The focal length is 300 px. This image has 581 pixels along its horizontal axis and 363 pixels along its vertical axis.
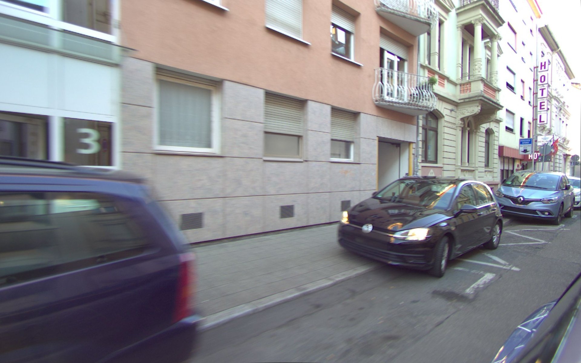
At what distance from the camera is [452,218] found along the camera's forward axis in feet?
15.4

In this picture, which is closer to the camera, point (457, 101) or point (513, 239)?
point (513, 239)

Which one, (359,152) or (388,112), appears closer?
(359,152)

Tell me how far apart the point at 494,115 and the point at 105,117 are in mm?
16290

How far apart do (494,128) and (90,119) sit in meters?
19.6

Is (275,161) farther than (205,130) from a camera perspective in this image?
Yes

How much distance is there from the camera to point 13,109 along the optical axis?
3.89 meters

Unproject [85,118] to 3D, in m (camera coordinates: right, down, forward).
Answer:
(-2.95, -0.83, 4.39)

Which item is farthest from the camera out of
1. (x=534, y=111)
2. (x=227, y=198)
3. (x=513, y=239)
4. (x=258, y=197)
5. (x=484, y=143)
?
(x=534, y=111)

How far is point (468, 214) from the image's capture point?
4947mm

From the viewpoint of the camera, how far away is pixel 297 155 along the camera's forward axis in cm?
742

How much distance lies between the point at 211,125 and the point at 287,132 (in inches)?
73.7

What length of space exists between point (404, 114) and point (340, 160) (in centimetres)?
374

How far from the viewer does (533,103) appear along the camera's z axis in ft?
77.8

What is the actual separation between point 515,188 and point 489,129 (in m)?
8.95

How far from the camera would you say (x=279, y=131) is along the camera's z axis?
688cm

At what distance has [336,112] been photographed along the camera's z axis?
326 inches

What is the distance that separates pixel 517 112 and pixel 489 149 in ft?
18.2

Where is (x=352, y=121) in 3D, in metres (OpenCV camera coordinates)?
(1.93, -1.58, 8.74)

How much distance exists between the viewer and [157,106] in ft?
17.1

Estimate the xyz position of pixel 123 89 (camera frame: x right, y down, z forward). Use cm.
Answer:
(-251, -132, 464)

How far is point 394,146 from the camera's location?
11363 millimetres

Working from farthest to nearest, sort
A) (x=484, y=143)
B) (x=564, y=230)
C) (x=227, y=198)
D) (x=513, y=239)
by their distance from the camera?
1. (x=484, y=143)
2. (x=564, y=230)
3. (x=513, y=239)
4. (x=227, y=198)
